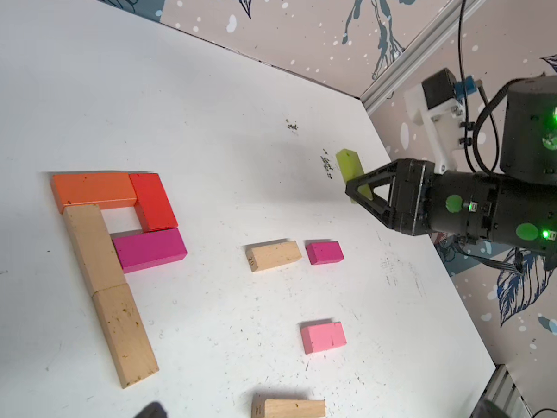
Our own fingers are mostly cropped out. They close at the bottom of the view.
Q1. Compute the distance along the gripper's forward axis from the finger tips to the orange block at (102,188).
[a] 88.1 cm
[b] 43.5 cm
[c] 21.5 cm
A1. [c]

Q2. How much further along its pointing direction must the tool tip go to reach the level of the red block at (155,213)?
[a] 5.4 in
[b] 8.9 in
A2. [b]

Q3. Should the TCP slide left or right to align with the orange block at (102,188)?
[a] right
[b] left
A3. [b]

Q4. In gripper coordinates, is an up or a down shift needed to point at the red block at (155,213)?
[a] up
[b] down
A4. [b]

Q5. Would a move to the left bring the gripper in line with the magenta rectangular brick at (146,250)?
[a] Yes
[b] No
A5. [a]

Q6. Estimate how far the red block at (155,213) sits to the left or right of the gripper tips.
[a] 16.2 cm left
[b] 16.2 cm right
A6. [a]

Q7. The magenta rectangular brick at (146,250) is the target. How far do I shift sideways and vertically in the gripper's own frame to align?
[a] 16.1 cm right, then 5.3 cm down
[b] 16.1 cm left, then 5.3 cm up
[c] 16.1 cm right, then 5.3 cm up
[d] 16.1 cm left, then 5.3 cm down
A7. [d]

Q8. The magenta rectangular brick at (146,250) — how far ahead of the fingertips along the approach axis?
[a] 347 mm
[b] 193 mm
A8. [b]

